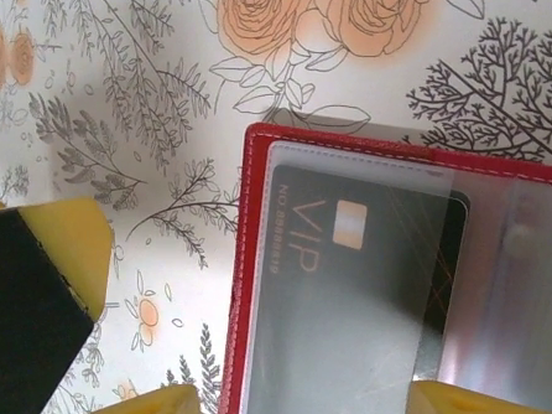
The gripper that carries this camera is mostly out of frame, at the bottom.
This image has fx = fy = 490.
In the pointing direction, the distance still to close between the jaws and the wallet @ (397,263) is 3 cm.
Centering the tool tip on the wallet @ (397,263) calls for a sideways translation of 2 cm to the right.
